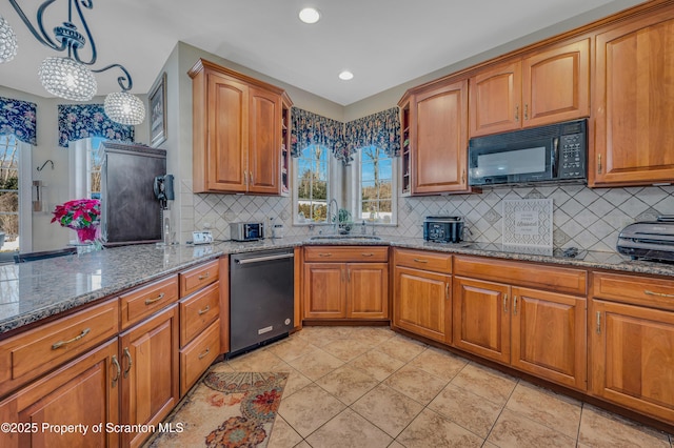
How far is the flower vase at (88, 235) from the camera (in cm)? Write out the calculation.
Endpoints: (77, 237), (99, 231)
Actual size ≈ 20.0 cm
Apparent size = √((99 - 77)² + (237 - 231)²) = 23 px
Focal length ≈ 280 px
Distance = focal length · actual size / apparent size = 280 · 20.0 / 23 = 243.5 cm
